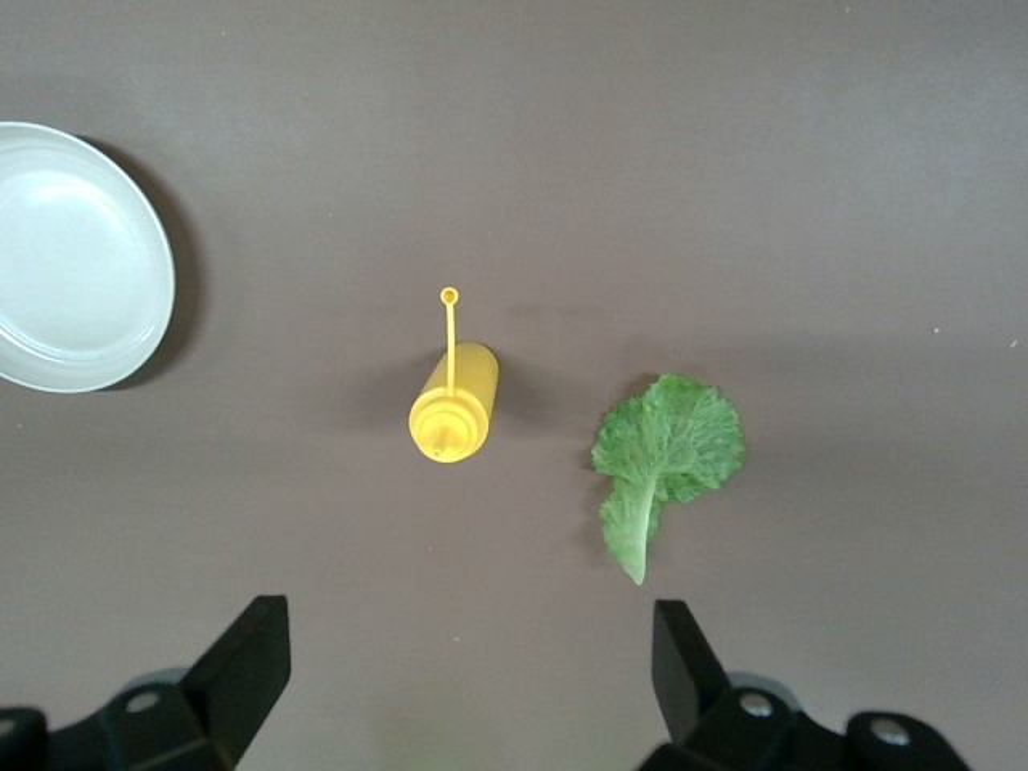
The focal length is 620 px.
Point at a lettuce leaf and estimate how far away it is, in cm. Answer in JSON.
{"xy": [669, 442], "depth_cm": 50.1}
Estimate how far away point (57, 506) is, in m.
0.54
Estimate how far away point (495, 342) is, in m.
0.50
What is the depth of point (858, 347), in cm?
49.8
